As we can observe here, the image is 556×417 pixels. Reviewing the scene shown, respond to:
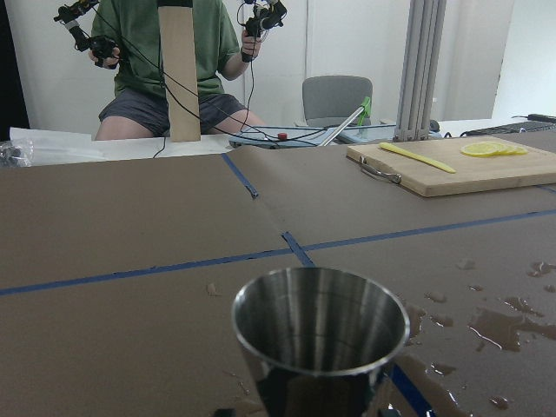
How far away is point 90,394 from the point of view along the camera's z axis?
0.233 metres

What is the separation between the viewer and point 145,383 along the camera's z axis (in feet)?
0.791

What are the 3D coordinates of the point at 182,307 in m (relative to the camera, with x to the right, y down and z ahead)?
(-0.074, 0.074, 0.311)

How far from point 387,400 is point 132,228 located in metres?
0.319

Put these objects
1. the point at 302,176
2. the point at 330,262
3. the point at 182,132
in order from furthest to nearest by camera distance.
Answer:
the point at 182,132 > the point at 302,176 > the point at 330,262

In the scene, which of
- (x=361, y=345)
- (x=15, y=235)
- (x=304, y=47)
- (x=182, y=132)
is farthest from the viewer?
(x=304, y=47)

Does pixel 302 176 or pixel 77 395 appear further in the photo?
pixel 302 176

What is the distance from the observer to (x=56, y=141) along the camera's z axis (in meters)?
1.042

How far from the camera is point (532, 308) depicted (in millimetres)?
310

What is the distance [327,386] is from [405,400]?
0.109 m

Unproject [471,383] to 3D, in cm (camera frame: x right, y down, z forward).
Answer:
(11.6, 10.4, 24.1)

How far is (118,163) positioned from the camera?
2.239 ft

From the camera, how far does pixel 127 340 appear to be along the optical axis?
0.276 metres

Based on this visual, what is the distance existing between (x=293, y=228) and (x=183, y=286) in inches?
5.90

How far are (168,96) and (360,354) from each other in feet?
3.949

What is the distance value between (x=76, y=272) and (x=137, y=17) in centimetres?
139.9

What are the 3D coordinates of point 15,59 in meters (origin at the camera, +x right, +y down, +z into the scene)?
(-1.348, -0.776, 2.057)

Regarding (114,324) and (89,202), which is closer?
(114,324)

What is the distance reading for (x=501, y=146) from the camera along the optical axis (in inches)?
27.23

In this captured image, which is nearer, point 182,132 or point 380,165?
point 380,165

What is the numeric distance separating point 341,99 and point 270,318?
2391mm

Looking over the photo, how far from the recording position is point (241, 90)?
260.8cm

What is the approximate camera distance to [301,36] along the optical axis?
260.5 centimetres
